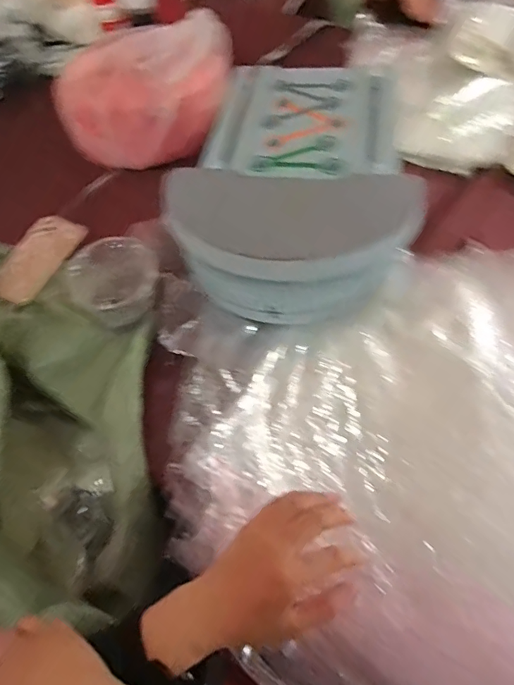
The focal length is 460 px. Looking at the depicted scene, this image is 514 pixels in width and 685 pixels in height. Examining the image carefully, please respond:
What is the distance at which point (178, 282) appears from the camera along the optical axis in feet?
1.98

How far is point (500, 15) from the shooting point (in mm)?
780

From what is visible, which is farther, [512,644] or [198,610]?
[512,644]

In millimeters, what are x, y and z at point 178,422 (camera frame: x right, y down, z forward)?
(-94, 93, 548)

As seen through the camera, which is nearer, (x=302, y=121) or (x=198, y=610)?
(x=198, y=610)

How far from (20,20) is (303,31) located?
0.60m

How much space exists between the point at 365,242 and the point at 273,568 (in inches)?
14.83

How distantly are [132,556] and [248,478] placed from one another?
17.8cm

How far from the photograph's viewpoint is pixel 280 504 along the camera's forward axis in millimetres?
416

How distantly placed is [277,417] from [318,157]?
1.352 feet

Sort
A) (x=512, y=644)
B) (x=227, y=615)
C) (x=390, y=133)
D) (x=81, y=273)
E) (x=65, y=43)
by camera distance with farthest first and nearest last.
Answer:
1. (x=65, y=43)
2. (x=390, y=133)
3. (x=81, y=273)
4. (x=512, y=644)
5. (x=227, y=615)

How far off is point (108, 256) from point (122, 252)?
1.9 cm

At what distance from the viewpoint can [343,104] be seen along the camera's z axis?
733 millimetres

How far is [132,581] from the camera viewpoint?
519 millimetres

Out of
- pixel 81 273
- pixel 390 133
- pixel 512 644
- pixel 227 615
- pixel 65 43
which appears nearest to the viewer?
pixel 227 615

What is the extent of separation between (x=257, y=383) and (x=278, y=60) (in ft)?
2.37

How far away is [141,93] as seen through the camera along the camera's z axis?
648 millimetres

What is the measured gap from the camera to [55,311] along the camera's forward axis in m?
0.62

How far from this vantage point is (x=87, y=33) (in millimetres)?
962

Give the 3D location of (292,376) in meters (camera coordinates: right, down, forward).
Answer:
(0.039, 0.037, 0.535)

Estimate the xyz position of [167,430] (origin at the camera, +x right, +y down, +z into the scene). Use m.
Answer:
(-0.108, 0.103, 0.553)

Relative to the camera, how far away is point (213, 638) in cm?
36.6

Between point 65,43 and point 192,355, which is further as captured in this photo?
point 65,43
